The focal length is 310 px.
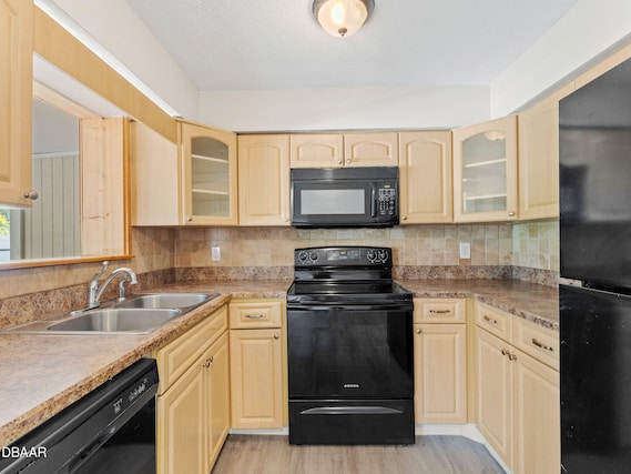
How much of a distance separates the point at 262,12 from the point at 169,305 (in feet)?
5.38

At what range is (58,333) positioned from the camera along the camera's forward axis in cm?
107

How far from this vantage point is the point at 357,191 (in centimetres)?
216

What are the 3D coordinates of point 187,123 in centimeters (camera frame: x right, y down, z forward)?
(-81, -72, 199)

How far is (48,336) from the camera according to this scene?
3.42 feet

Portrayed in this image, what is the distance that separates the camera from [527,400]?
1386mm

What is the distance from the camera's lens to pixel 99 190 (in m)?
1.85

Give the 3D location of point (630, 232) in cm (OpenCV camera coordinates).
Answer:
(67, -1, 68)

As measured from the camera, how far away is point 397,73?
6.87 feet

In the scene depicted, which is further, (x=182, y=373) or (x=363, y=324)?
(x=363, y=324)

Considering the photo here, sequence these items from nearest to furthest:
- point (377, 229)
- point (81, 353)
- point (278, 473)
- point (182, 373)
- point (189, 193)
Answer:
point (81, 353) → point (182, 373) → point (278, 473) → point (189, 193) → point (377, 229)

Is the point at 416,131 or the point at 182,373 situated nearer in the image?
the point at 182,373

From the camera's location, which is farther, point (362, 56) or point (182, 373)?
point (362, 56)

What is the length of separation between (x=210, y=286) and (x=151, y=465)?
47.1 inches

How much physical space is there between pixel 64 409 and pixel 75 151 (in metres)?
2.08

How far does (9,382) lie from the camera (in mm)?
700

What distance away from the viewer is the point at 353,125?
7.36ft

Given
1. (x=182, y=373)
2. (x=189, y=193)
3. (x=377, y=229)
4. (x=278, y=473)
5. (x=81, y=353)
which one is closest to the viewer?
(x=81, y=353)

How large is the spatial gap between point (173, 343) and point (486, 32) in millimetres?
2146

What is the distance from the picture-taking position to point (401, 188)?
7.24 ft

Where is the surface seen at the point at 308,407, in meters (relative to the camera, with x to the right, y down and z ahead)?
(-0.04, 1.01, 1.86)

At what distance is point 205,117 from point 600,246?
7.55 ft

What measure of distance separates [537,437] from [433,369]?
2.01 ft
